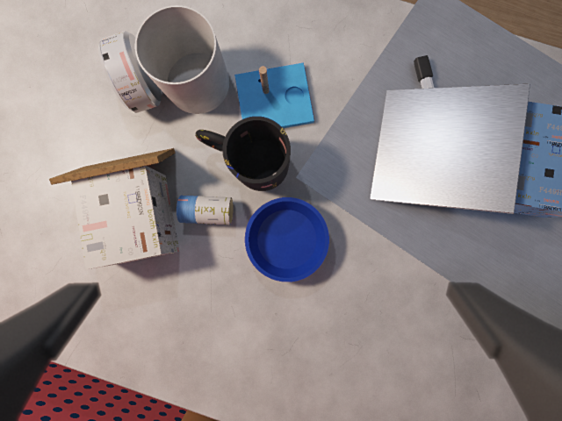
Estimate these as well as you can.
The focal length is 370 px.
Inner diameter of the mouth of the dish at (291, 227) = 9 cm
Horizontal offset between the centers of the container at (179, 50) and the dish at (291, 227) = 23 cm
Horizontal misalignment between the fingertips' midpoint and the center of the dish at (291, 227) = 1 cm
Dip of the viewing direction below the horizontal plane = 86°
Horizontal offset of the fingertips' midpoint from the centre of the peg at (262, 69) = 19 cm
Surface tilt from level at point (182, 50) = 88°
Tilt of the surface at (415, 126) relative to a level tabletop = 28°
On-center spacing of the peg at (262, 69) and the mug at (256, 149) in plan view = 9 cm
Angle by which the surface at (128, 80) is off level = 37°
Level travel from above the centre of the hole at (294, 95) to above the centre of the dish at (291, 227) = 18 cm
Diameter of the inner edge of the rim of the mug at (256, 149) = 6 cm
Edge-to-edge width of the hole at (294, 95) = 2 cm
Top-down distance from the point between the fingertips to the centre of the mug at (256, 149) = 11 cm
